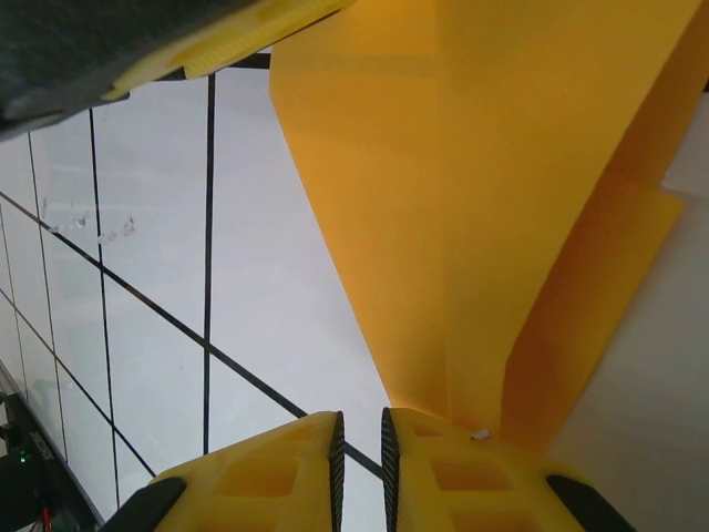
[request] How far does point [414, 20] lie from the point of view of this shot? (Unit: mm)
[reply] Around 88 millimeters.
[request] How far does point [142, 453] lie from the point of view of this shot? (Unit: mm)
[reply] Around 235 millimeters.
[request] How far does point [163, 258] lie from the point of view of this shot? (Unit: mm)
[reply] Around 178 millimeters.
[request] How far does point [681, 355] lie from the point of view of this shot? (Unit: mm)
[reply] Around 69 millimeters.
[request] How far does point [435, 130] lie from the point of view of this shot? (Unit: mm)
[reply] Around 89 millimeters.
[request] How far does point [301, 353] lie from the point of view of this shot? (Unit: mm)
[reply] Around 131 millimeters.
